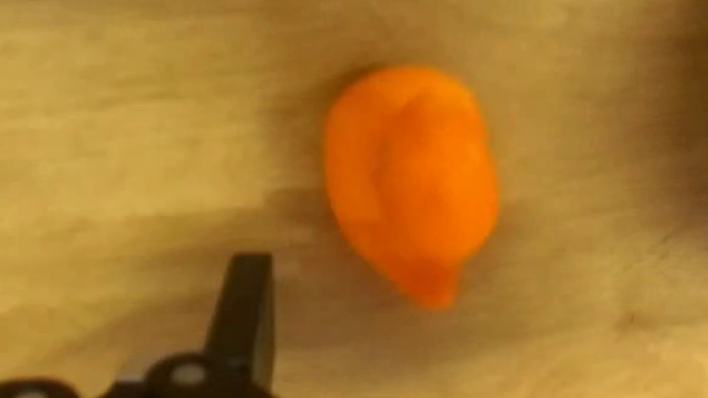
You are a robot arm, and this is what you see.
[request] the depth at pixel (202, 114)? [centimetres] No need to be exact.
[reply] 20 centimetres.
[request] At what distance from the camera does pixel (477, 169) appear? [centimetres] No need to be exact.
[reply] 17 centimetres.
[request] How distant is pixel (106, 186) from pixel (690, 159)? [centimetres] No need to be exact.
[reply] 14 centimetres.
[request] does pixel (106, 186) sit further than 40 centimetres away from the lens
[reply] No.
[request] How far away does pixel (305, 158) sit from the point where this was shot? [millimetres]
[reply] 208 millimetres.
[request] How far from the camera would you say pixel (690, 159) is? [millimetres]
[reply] 223 millimetres.
